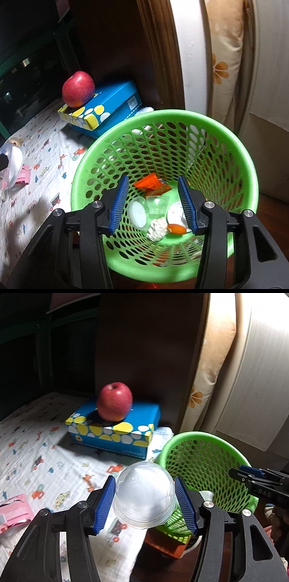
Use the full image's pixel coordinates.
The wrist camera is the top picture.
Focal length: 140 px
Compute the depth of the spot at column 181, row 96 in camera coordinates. about 34.5 cm
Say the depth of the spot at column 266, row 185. about 49.3 cm
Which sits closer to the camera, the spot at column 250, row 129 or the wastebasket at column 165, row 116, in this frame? the wastebasket at column 165, row 116
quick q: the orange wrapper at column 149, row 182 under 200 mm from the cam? no
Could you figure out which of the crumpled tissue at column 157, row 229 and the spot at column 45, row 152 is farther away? the spot at column 45, row 152
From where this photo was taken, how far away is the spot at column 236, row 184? about 16.5 cm
